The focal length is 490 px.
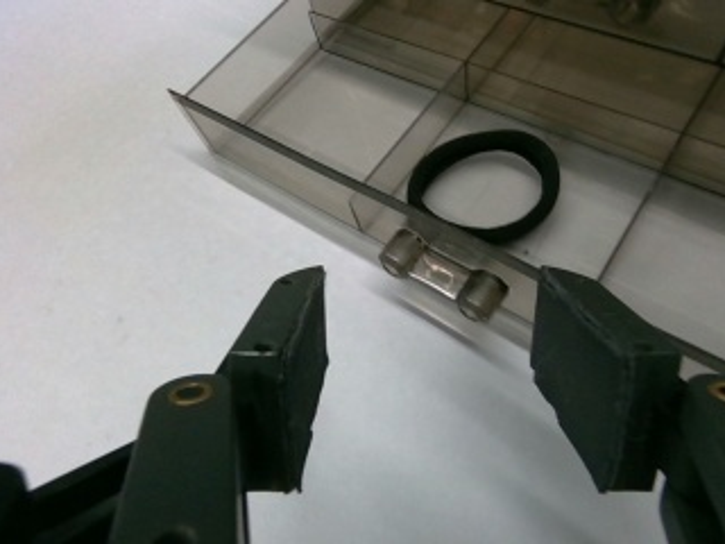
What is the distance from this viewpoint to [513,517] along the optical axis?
11.5 cm

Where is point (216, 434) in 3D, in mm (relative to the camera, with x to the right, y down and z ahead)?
(-17, 19, 58)

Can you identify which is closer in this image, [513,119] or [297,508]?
[297,508]

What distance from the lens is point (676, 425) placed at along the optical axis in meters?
0.065

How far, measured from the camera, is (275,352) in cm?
6.7

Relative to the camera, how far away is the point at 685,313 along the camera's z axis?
12.9cm

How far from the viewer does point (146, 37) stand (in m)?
0.247

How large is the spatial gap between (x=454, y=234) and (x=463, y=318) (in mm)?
31

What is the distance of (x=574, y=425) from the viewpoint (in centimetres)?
7.9

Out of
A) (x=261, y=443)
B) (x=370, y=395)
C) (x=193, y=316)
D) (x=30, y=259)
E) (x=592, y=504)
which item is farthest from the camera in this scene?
(x=30, y=259)

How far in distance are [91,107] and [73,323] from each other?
11.0 cm

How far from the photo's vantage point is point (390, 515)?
0.120 metres

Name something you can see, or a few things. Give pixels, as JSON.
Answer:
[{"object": "black elastic ring", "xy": [485, 184]}]

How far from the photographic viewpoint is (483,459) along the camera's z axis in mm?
122

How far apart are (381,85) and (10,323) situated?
0.160 m

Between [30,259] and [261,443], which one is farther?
[30,259]

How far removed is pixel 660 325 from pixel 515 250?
0.147 ft

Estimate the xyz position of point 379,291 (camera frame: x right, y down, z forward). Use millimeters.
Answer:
(5, 6, 152)
